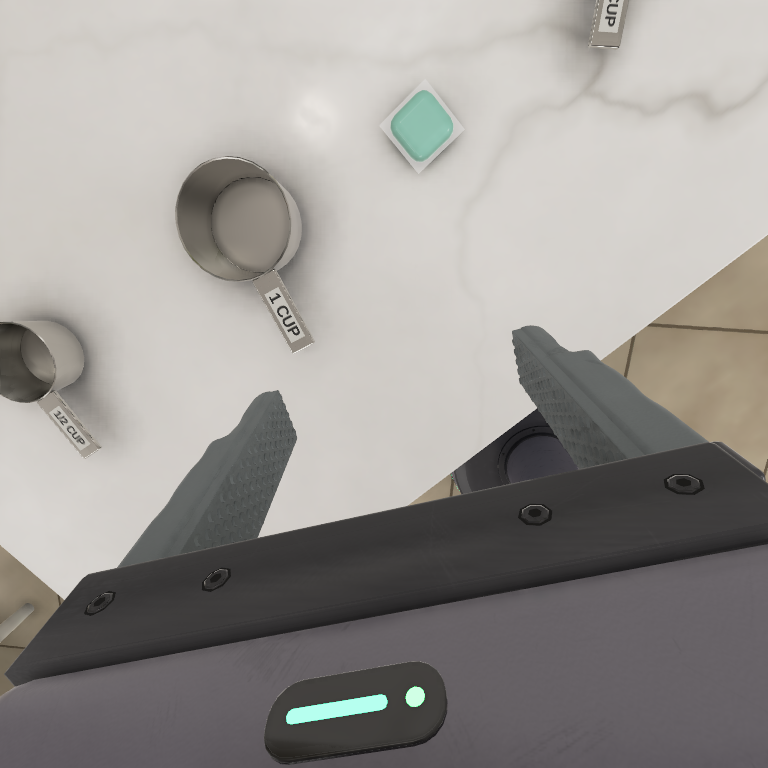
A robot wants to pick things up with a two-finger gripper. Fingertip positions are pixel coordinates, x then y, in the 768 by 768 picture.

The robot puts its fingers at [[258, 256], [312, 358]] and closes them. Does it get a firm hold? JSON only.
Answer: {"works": true}

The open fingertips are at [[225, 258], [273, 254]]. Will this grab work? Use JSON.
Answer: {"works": false, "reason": "too_narrow"}

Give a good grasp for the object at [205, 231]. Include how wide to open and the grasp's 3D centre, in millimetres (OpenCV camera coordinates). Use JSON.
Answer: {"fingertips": [[244, 291], [308, 195]], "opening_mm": 90, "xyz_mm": [-84, -108, 349]}

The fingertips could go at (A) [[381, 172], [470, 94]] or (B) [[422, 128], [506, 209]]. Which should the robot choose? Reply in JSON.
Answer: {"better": "A", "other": "finger_hits_object"}

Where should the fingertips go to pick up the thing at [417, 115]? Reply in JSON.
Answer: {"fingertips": [[387, 163], [457, 96]]}

